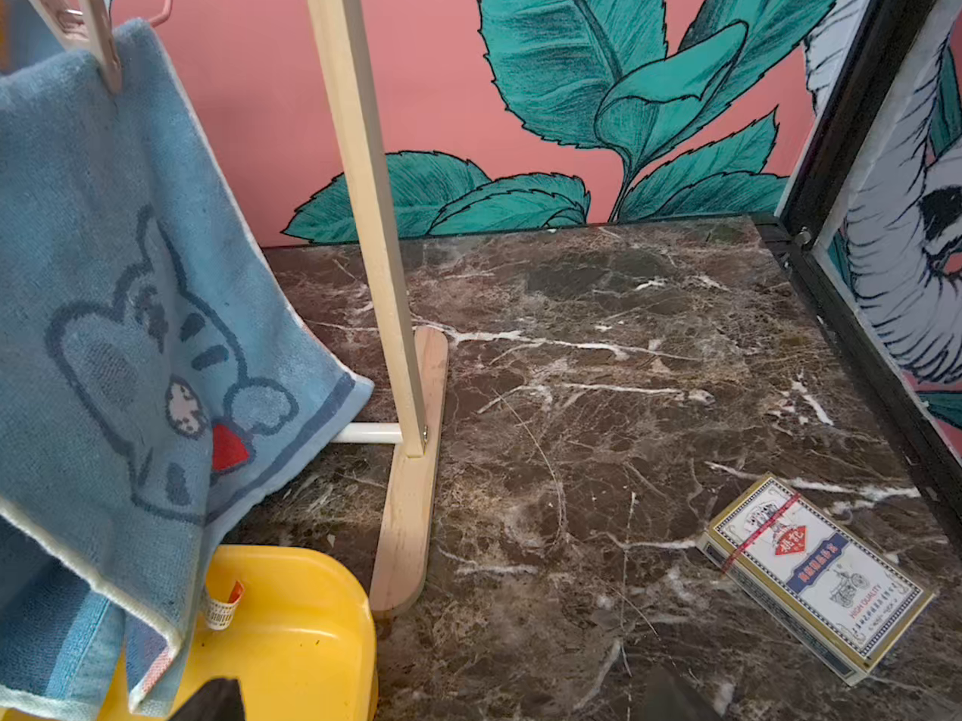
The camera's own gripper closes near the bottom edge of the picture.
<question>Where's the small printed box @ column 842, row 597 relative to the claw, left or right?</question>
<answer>Right</answer>
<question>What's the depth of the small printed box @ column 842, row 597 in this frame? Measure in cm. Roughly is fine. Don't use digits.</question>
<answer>Twenty-five centimetres</answer>
